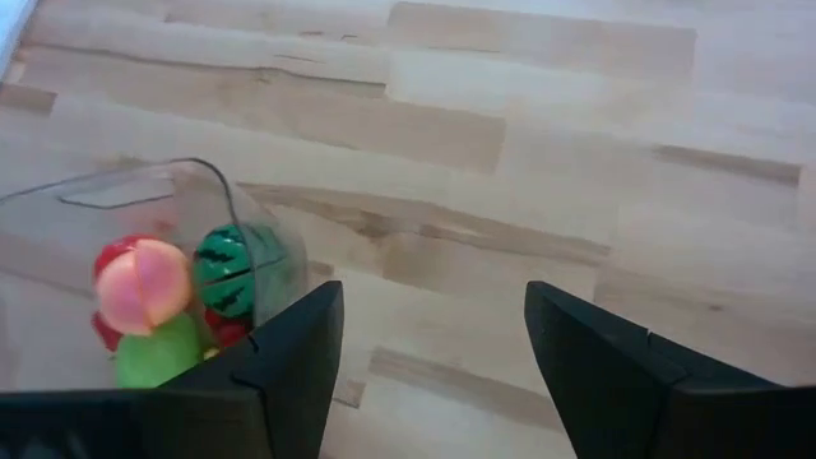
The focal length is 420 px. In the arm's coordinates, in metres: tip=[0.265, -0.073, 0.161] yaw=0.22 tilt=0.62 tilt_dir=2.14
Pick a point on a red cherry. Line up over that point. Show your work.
Red cherry: at (123, 244)
Where the gripper would land: (485, 310)
Offset right in the image ≈ -0.216 m
Offset up in the image ≈ 0.038 m
Image right, in the arm's axes = (cos(yaw), sin(yaw)) = (cos(0.22), sin(0.22)) = (0.976, 0.218)
Image up, in the arm's axes = (-sin(yaw), cos(yaw)) = (-0.218, 0.976)
Move = offset right × image right + offset up × image up = -0.216 × (0.976, 0.218) + 0.038 × (-0.218, 0.976) = (-0.219, -0.010) m
Goal = tip + move = (0.265, -0.073) + (-0.219, -0.010) = (0.046, -0.083) m
Distance to move = √((-0.219)² + (-0.010)²) = 0.219 m
Already lined up (within 0.02 m)? 0.219 ≥ 0.02, so no
